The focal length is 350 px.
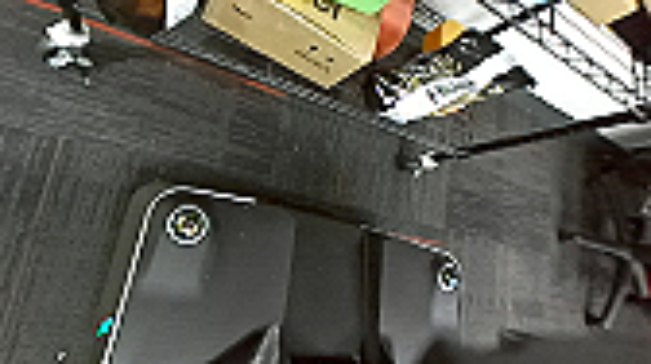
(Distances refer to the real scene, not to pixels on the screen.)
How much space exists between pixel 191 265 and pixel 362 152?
63.3cm

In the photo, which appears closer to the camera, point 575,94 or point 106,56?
point 106,56

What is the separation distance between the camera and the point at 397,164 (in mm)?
1070

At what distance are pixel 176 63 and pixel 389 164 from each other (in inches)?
24.92

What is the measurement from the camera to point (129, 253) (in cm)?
47.9

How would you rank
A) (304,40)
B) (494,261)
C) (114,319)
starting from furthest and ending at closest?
(494,261) > (304,40) > (114,319)

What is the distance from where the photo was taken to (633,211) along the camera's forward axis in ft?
5.981

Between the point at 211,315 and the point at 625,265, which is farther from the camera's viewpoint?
the point at 625,265

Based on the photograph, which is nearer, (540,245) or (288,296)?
(288,296)

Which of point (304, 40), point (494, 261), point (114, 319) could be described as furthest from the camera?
point (494, 261)

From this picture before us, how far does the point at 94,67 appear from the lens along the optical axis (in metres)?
0.679

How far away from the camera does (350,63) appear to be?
0.600 m

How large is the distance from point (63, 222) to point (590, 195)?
2.096m

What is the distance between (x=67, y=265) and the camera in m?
0.630

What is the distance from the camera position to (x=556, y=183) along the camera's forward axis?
1537 millimetres

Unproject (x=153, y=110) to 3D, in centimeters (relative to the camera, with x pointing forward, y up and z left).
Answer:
(72.7, 17.1, 35.2)

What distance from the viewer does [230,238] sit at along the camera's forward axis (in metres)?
0.524

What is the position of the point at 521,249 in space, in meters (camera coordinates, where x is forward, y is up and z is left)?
(1.360, -0.229, -0.787)

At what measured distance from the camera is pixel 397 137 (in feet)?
3.539

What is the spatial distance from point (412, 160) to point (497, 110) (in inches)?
21.07

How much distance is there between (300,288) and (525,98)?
4.119 feet

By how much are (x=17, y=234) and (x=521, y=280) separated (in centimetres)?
152.5

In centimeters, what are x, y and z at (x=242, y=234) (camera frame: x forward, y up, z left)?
(53.4, -6.6, 12.1)
